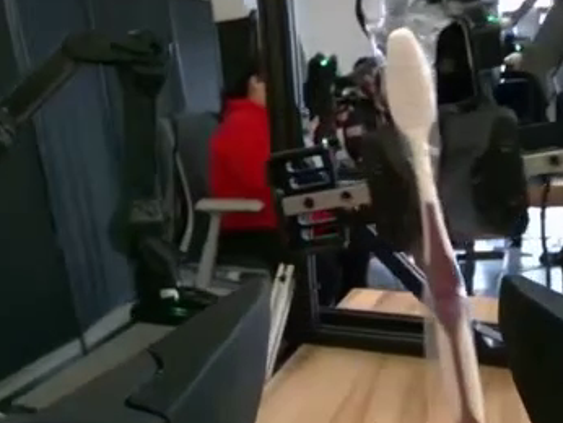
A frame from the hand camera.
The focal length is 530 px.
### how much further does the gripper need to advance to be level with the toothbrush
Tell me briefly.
3.0 in or so.

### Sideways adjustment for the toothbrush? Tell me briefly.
Roughly 0.4 in to the right.

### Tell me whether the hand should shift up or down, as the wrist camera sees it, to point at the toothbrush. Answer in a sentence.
Go up to aim at the toothbrush.

